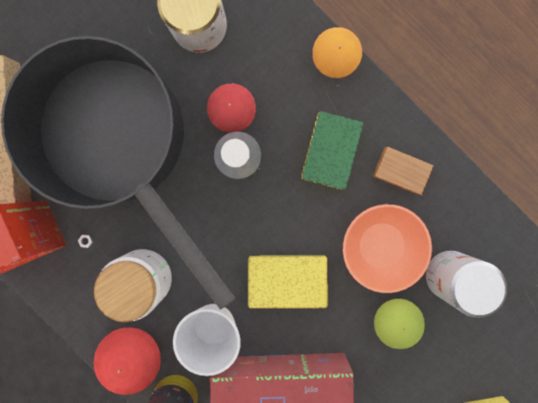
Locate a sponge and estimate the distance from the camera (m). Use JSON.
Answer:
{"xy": [332, 150], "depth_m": 0.811}

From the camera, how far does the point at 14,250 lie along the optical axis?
68.6 cm

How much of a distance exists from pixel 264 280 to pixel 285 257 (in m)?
0.041

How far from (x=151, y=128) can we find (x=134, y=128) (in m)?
0.024

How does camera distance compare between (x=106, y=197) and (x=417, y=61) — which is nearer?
(x=106, y=197)

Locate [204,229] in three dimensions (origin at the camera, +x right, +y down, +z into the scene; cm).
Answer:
(-8.7, 3.8, 84.2)

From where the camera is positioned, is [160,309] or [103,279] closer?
[103,279]

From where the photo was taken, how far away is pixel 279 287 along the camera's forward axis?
81.7cm

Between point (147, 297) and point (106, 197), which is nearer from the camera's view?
point (147, 297)

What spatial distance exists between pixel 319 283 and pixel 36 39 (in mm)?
499

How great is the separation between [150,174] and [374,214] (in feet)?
0.994

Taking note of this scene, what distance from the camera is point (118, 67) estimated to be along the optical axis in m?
0.832

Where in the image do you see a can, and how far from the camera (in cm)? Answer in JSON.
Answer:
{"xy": [466, 283], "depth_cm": 72.2}

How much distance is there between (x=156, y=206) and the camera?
721 mm

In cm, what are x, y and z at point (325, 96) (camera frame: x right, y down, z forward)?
(7.6, -14.2, 83.7)

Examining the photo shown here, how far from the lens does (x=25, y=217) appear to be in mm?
748

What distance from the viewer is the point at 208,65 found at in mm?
836

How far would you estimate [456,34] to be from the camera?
175.7cm

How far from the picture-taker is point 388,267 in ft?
2.752
